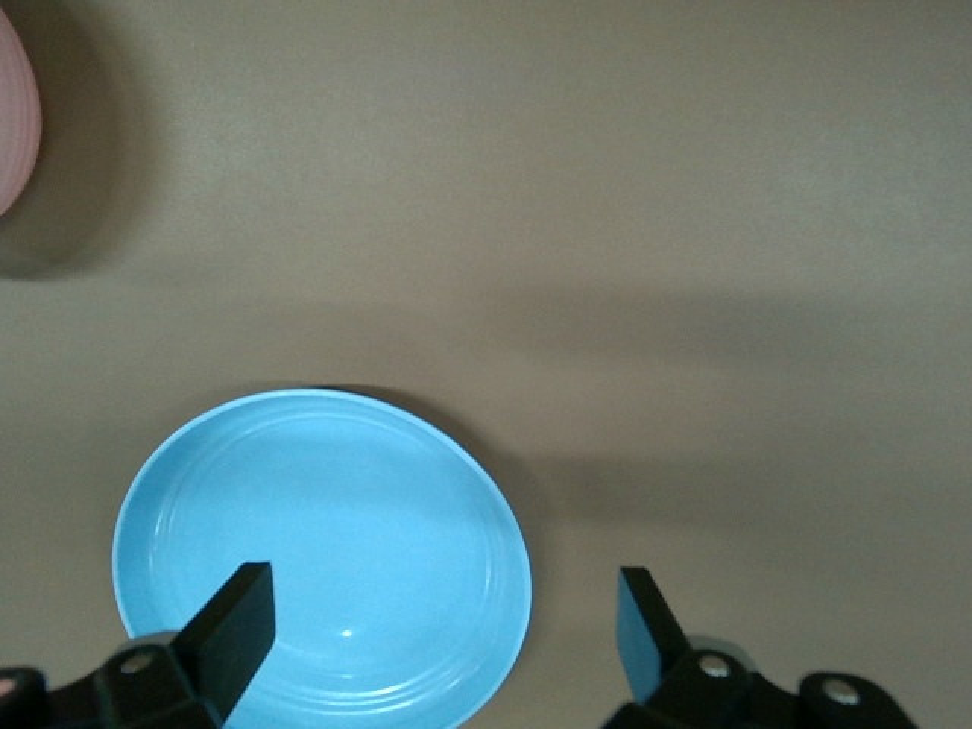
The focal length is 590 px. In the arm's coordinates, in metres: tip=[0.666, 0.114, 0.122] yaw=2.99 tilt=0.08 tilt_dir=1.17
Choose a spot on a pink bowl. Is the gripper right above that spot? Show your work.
Pink bowl: at (11, 181)
Going straight down, the gripper lands at: (467, 459)
Gap right in the image ≈ -0.178 m
Gap up in the image ≈ 0.120 m
Image right, in the arm's axes = (cos(yaw), sin(yaw)) = (cos(2.99), sin(2.99)) = (-0.989, 0.151)
Image up, in the arm's axes = (-sin(yaw), cos(yaw)) = (-0.151, -0.989)
Move = gap right * image right + gap up * image up = -0.178 * (-0.989, 0.151) + 0.120 * (-0.151, -0.989) = (0.158, -0.146) m
New position = tip + move = (0.666, 0.114) + (0.158, -0.146) = (0.824, -0.032) m
Distance to move = sqrt(0.158^2 + (-0.146)^2) = 0.215 m
Lined up (within 0.02 m)? 0.215 >= 0.02, so no
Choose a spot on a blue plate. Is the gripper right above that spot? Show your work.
Blue plate: at (389, 538)
Going straight down, the gripper lands at: (467, 459)
Gap right in the image ≈ -0.040 m
Gap up in the image ≈ -0.049 m
Image right, in the arm's axes = (cos(yaw), sin(yaw)) = (cos(2.99), sin(2.99)) = (-0.989, 0.151)
Image up, in the arm's axes = (-sin(yaw), cos(yaw)) = (-0.151, -0.989)
Move = gap right * image right + gap up * image up = -0.040 * (-0.989, 0.151) + (-0.049) * (-0.151, -0.989) = (0.047, 0.042) m
New position = tip + move = (0.666, 0.114) + (0.047, 0.042) = (0.713, 0.156) m
Distance to move = sqrt(0.047^2 + 0.042^2) = 0.063 m
Lined up (within 0.02 m)? 0.063 >= 0.02, so no
